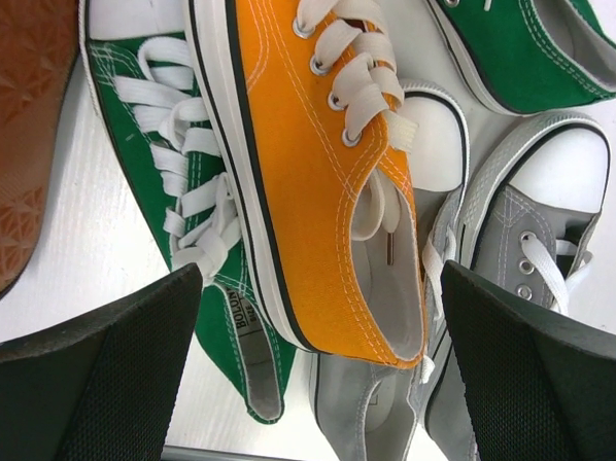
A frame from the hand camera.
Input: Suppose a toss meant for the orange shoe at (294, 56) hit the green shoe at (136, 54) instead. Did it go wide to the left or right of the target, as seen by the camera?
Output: Left.
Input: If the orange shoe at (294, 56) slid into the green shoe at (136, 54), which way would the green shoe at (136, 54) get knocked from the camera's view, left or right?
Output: Left.
